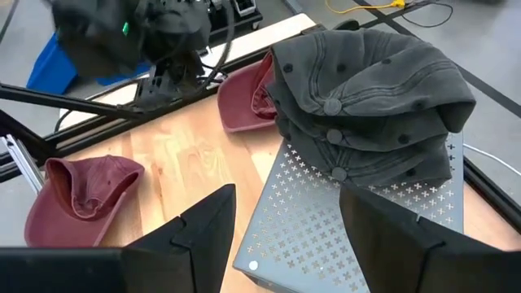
1. side-to-side offset of the perforated metal stand @ 313,229 from fingertips
right 48 millimeters
2. How much approach distance remains between the fingertips and the perforated metal stand @ 313,229?
about 148 millimeters
3. As the gripper's camera sees it, which way, up or down, to aim at the perforated metal stand @ 313,229?
down
